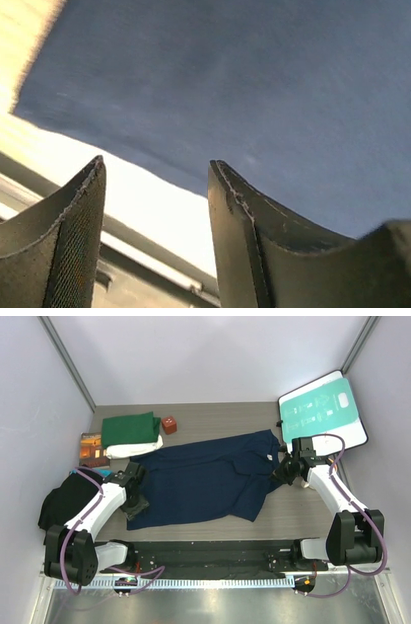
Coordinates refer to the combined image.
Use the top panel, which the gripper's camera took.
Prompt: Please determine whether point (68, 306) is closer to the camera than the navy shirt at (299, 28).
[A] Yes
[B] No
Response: A

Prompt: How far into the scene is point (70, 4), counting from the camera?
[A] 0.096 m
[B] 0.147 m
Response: B

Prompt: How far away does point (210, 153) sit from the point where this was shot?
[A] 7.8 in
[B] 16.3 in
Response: A

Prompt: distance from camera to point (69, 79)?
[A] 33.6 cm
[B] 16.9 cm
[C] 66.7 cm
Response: B

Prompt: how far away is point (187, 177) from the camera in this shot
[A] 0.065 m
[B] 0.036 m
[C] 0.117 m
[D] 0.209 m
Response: D

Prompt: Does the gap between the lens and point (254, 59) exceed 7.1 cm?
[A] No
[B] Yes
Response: B

